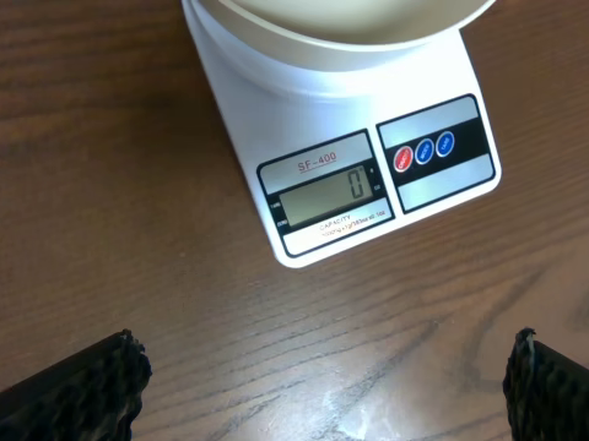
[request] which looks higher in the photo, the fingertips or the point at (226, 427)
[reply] the fingertips
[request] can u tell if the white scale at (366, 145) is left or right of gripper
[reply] right
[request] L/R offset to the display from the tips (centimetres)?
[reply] right: 0.7
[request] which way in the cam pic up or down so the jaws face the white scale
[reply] up
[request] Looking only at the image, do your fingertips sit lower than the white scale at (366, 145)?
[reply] yes
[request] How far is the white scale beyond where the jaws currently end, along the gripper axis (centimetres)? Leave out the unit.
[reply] 15.4
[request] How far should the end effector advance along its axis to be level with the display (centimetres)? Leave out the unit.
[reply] 14.1
